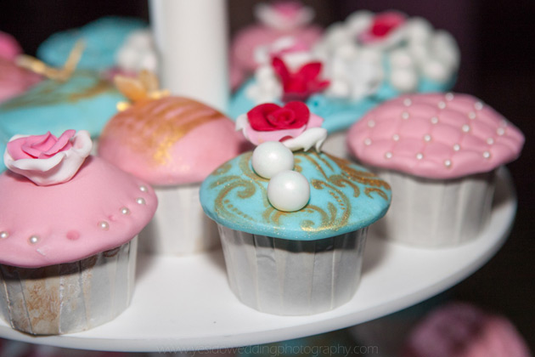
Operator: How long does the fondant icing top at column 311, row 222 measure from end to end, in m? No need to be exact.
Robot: 0.07
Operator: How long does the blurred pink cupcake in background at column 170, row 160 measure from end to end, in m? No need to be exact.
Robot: 0.08
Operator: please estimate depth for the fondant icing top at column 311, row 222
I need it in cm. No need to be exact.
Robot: 36
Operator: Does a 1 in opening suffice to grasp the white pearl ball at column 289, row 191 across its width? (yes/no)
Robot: yes
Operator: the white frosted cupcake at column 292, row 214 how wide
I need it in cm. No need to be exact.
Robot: 6
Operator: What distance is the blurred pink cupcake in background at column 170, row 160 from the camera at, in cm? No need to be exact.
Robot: 41
